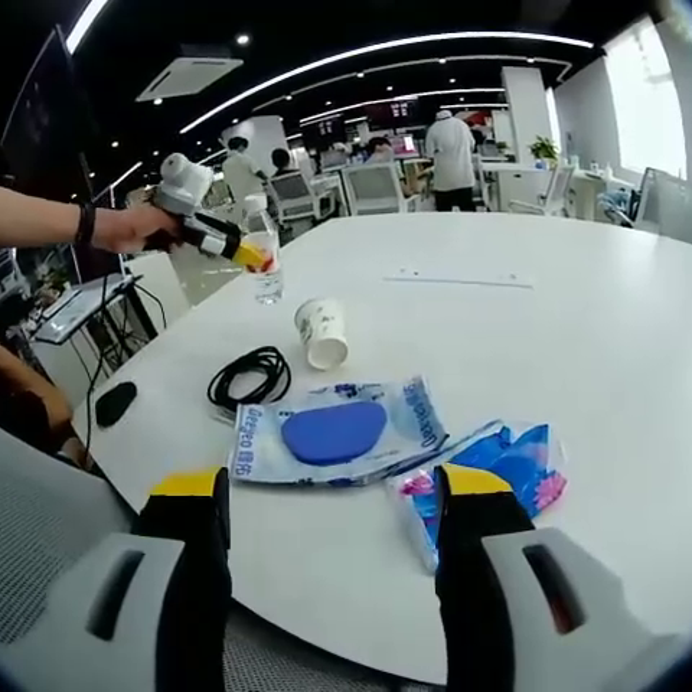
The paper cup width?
Width-wise, the paper cup comes in at 0.054 meters.
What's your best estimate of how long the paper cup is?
Tip to tip, the paper cup measures about 0.096 meters.
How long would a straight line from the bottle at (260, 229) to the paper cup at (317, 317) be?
The segment joining the bottle at (260, 229) and the paper cup at (317, 317) has a length of 0.152 meters.
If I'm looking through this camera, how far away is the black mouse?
The distance from the camera to the black mouse is 0.422 meters.
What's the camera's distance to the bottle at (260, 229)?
Seen from the camera, the bottle at (260, 229) lies at a depth of 0.404 meters.
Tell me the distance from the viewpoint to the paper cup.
The paper cup sits 0.390 meters from the camera.
